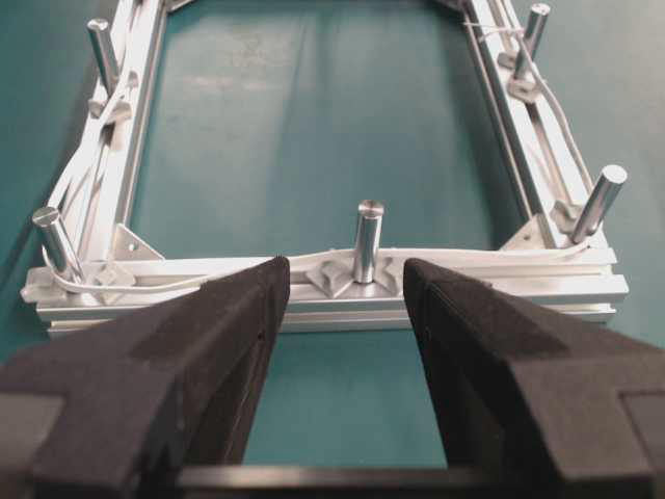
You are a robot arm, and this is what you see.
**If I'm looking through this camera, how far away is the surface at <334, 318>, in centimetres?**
about 35.2 cm

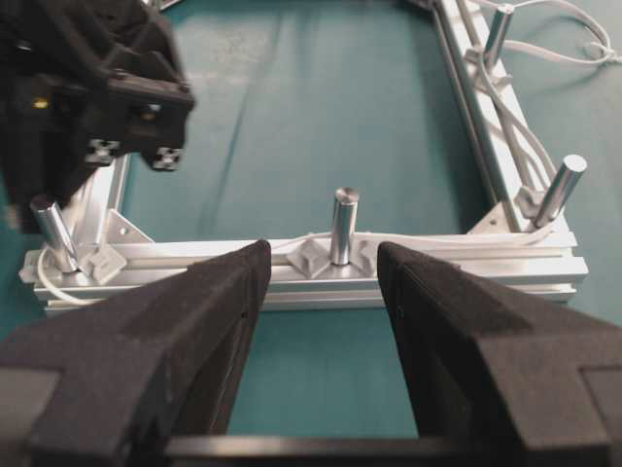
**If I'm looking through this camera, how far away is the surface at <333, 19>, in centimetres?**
about 55.0 cm

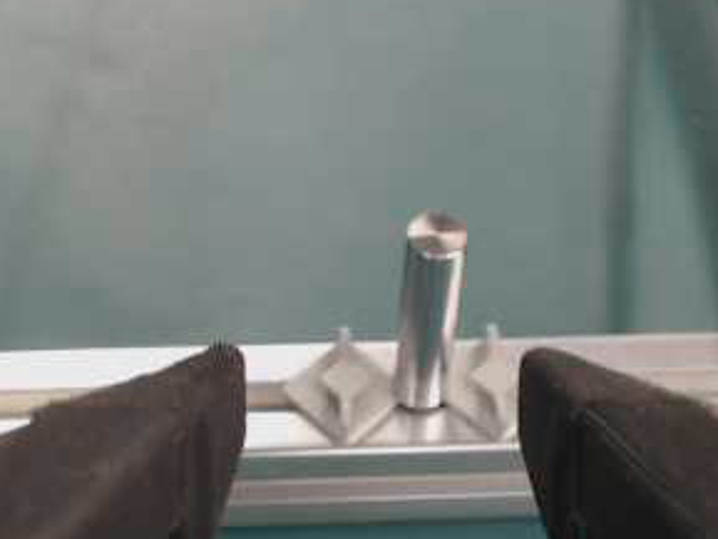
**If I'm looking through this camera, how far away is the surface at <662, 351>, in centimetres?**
about 35.9 cm

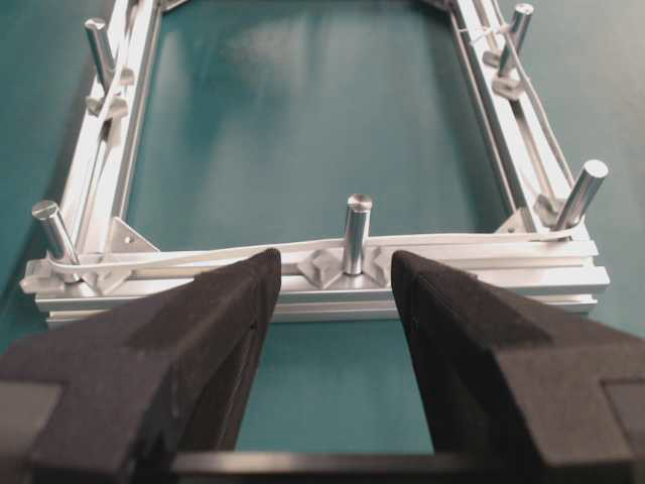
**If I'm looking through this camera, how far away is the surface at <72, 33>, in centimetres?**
about 53.2 cm

